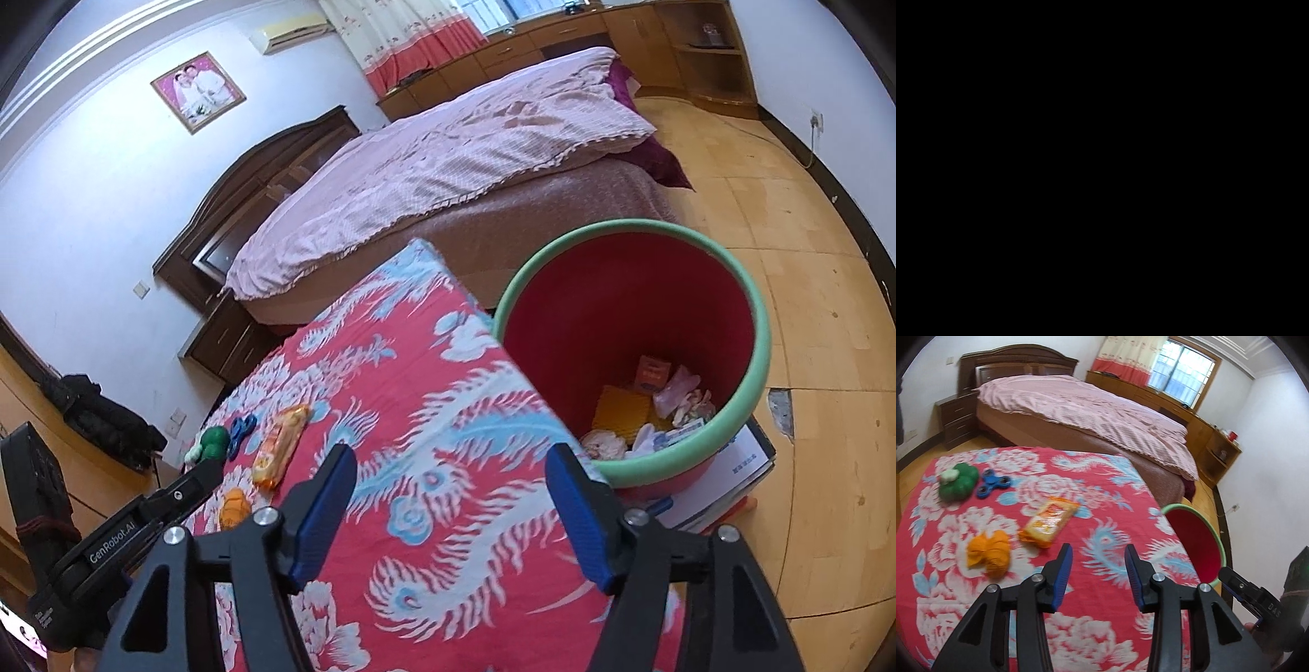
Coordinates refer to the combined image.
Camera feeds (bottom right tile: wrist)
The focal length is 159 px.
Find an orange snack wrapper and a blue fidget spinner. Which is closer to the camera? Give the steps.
Orange snack wrapper: pixel (1048, 522), depth ≈ 20.7 cm
Blue fidget spinner: pixel (992, 486), depth ≈ 23.3 cm
Compare the depths: 20.7 < 23.3
Closer: orange snack wrapper
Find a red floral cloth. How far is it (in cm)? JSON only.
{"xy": [1097, 496], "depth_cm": 30.3}
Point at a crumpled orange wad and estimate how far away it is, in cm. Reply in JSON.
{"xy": [989, 553], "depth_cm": 14.8}
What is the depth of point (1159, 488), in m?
0.74
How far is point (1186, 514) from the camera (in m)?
0.42
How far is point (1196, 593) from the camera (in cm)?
6.5
